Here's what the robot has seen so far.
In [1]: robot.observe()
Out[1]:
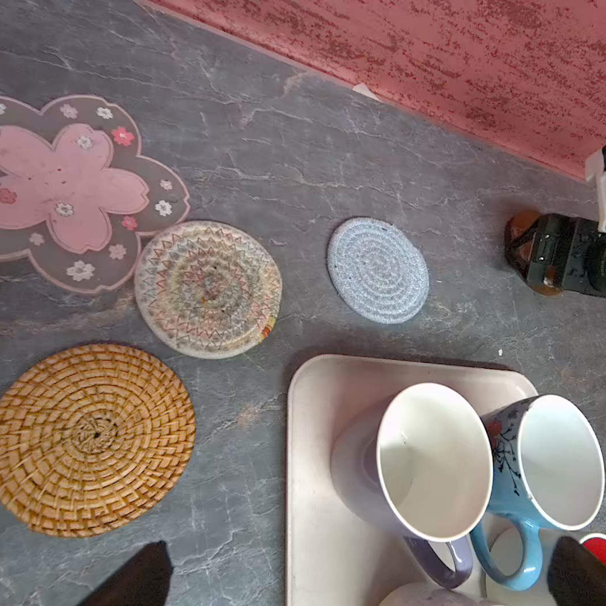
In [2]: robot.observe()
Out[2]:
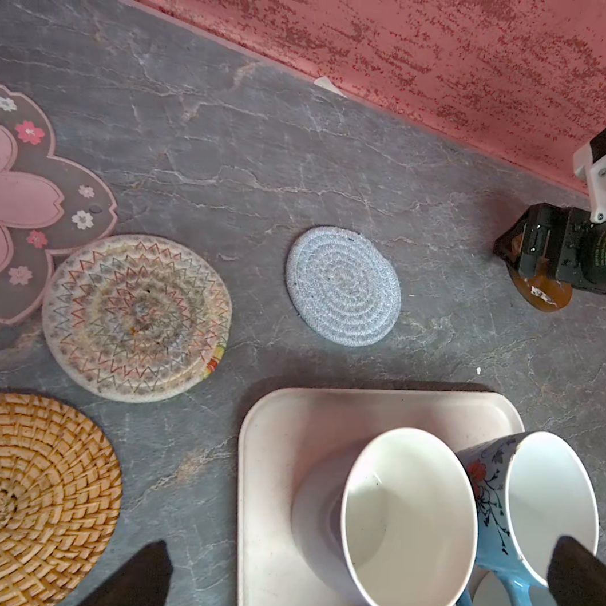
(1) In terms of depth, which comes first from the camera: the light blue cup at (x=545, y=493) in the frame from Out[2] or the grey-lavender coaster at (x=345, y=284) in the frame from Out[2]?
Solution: the light blue cup
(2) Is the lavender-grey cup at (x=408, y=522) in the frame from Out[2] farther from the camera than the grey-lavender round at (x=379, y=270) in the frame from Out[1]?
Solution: no
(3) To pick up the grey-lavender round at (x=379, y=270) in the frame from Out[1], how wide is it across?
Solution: roughly 10.9 cm
